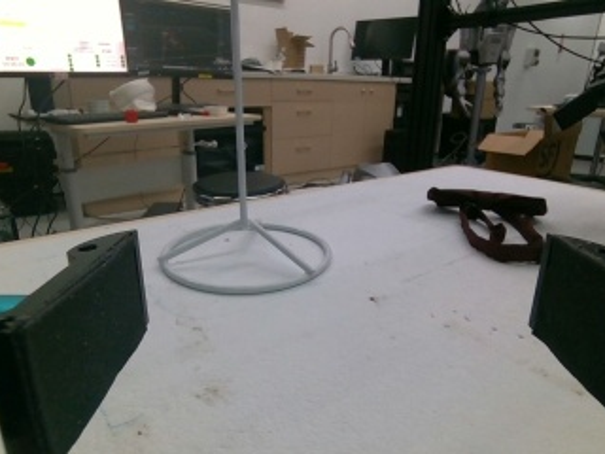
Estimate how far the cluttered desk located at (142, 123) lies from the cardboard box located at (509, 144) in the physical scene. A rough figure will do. Close to 187 cm.
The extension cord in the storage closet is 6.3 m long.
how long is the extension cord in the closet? 6.3 m
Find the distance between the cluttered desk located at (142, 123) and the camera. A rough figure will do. It's 139 cm away.
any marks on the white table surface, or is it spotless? a few small dark specks and smudges
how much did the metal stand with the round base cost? can't tell from the photo
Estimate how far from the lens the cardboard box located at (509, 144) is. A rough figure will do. The cardboard box located at (509, 144) sits about 223 cm away.
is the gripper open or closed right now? open
